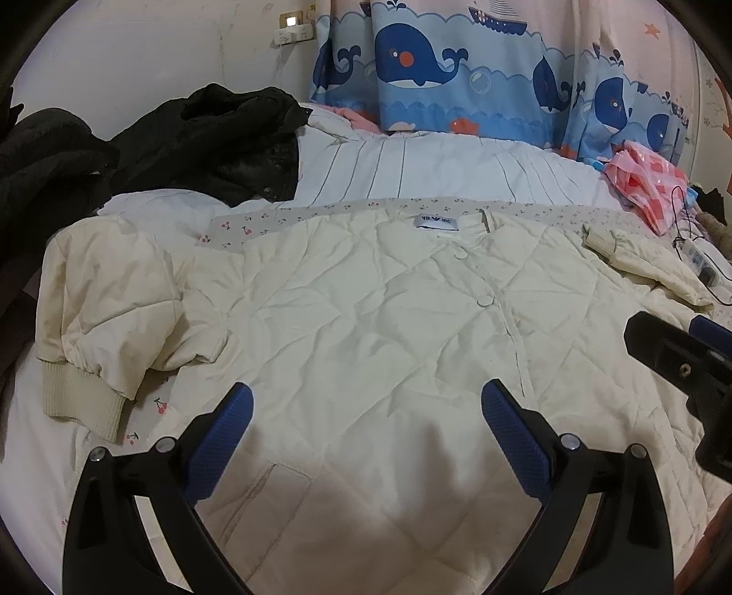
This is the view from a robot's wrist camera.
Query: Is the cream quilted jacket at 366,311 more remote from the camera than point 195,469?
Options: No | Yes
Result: Yes
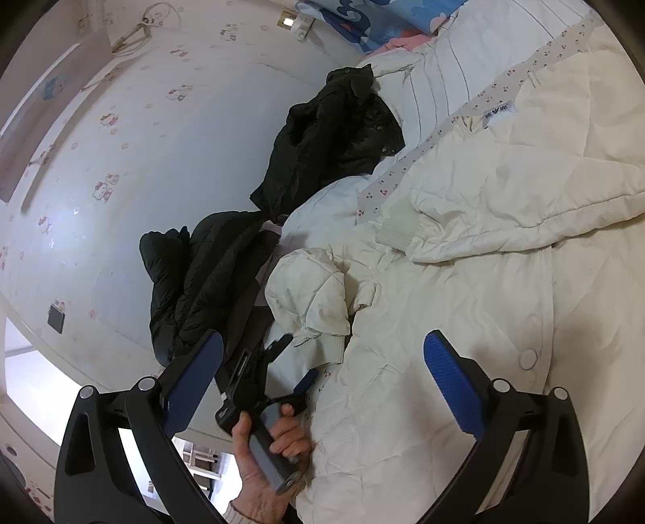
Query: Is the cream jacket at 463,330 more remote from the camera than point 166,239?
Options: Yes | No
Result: No
